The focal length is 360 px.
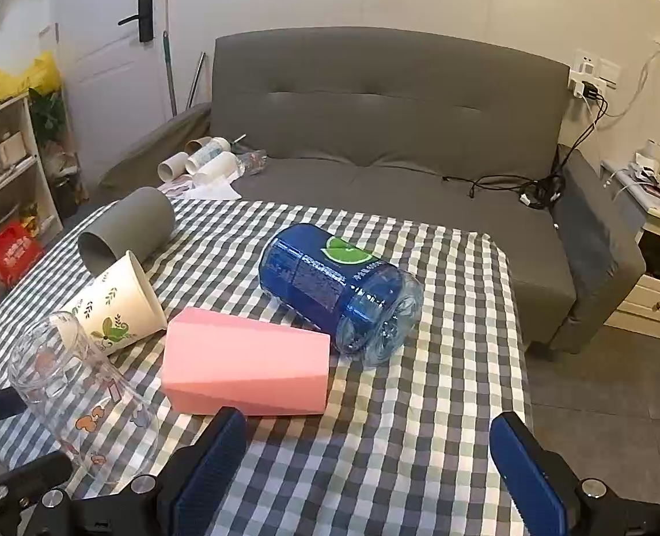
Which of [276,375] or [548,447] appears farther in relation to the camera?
[548,447]

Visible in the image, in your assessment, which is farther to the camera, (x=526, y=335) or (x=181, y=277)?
(x=526, y=335)

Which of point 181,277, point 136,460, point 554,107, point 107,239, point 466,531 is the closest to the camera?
point 466,531

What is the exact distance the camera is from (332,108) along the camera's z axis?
3.395 ft

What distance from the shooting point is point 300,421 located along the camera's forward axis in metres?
0.211

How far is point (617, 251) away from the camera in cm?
52.6

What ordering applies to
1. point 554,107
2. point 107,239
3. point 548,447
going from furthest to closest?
point 554,107 → point 548,447 → point 107,239

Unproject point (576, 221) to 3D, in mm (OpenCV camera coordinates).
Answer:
(593, -135, 712)

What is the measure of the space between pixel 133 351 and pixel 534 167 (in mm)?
1080

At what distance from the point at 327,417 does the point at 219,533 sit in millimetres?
103

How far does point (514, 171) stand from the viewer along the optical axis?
0.940 metres

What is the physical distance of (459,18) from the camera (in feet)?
2.777

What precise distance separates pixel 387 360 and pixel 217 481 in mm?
181

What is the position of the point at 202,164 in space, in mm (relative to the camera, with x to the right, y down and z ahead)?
(-399, -327, 1028)

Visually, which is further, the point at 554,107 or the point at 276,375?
the point at 554,107

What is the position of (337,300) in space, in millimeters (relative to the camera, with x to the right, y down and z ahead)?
(5, 20, 220)

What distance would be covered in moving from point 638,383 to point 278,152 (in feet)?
4.530

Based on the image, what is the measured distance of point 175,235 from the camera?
15.52 inches

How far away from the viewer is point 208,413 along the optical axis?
0.196 m

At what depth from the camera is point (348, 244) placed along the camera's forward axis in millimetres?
253

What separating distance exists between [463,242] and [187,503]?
1.165 ft

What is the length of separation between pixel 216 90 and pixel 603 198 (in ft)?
4.082

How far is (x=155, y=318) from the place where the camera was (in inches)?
9.61
